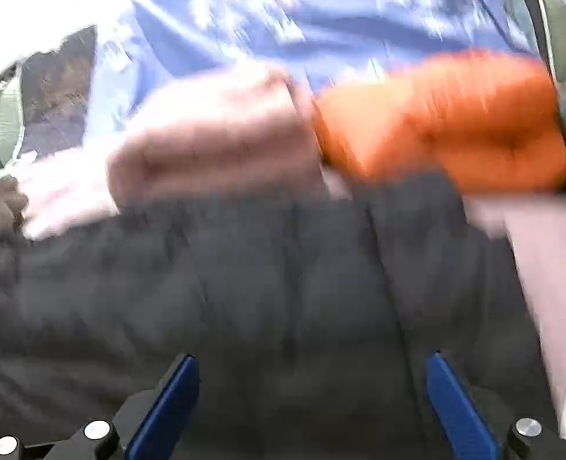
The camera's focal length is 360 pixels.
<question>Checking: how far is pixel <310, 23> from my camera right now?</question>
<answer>95.3 cm</answer>
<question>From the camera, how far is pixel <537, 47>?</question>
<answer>84.5 cm</answer>
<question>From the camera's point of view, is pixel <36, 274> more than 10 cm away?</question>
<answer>yes</answer>
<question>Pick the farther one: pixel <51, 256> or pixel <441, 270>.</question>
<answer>pixel <51, 256></answer>
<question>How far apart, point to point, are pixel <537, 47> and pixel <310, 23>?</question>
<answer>73.7 cm</answer>
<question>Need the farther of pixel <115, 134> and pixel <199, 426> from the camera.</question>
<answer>pixel <115, 134></answer>
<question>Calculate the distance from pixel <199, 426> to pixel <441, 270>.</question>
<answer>14.7 cm</answer>
